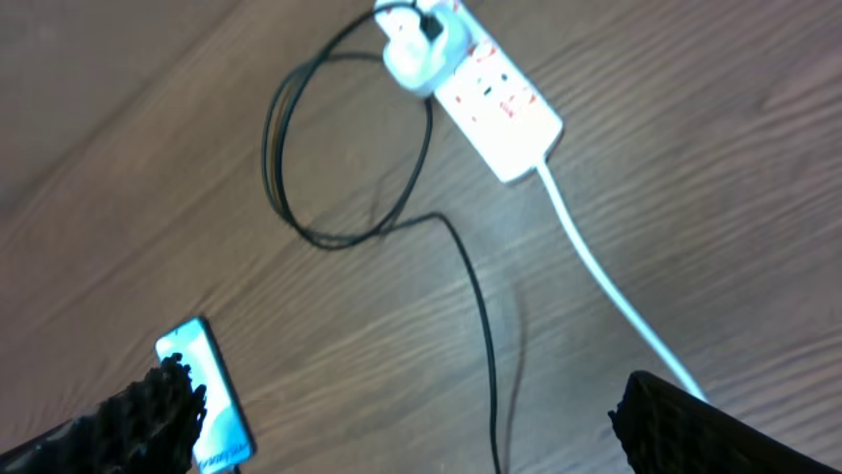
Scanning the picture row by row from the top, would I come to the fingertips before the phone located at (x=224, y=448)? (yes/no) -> Yes
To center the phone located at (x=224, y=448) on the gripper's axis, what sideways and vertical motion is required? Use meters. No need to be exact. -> Left 0.20 meters, down 0.31 meters
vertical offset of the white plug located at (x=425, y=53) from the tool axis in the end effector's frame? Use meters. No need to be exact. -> Up 0.06 meters
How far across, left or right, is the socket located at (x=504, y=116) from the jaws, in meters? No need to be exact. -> Right 0.07 meters
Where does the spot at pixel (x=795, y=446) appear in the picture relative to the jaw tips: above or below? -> Below
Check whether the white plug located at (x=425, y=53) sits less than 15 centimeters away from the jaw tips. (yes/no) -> No
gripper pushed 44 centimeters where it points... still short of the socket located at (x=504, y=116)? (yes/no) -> No
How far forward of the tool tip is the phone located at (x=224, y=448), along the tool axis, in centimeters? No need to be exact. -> ~24 centimeters
